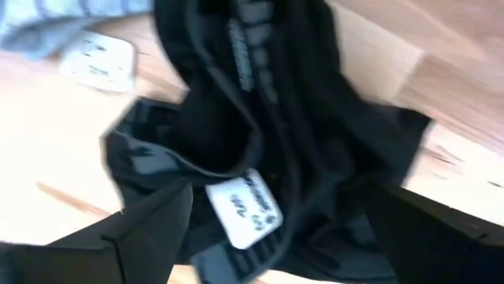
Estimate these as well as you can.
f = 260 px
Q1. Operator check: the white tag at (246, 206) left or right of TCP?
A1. Left

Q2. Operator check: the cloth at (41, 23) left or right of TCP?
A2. Left

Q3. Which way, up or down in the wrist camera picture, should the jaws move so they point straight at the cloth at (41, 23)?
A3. Up

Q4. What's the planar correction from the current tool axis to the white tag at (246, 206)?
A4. Left by 17 millimeters; down by 36 millimeters

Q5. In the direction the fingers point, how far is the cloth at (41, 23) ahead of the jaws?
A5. Roughly 67 millimeters

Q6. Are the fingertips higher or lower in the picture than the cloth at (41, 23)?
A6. Lower

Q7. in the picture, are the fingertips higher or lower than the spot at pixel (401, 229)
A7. Higher

